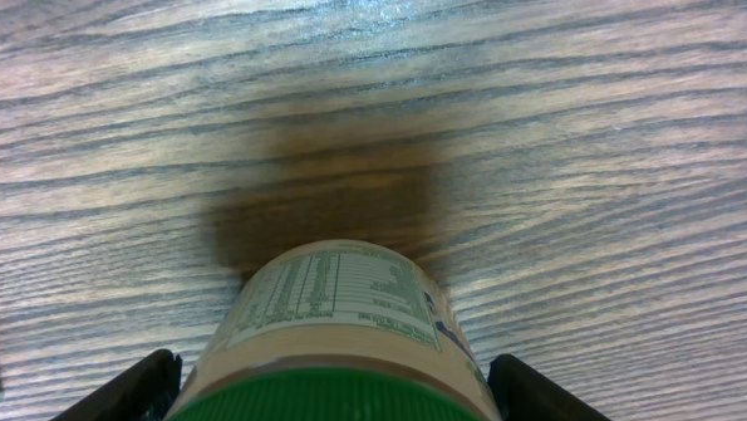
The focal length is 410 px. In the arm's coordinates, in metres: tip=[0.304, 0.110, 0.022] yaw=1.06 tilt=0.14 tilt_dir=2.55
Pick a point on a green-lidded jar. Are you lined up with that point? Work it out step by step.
Green-lidded jar: pixel (337, 370)
Going straight down, the gripper lands at: (344, 310)
Error right in the picture ≈ -0.002 m
Error up in the picture ≈ 0.022 m (measured in the arm's xy plane; from this camera angle, the point appears below the landing spot)
Picture right, in the arm's axes = (cos(yaw), sin(yaw)) = (cos(1.06), sin(1.06)) = (0.489, 0.872)
Picture up, in the arm's axes = (-sin(yaw), cos(yaw)) = (-0.872, 0.489)
Move = error right × picture right + error up × picture up = -0.002 × (0.489, 0.872) + 0.022 × (-0.872, 0.489) = (-0.020, 0.009) m
New position = tip + move = (0.304, 0.110) + (-0.020, 0.009) = (0.284, 0.119) m
Distance to move = √((-0.020)² + 0.009²) = 0.022 m
Lined up (within 0.02 m)? 0.022 ≥ 0.02, so no
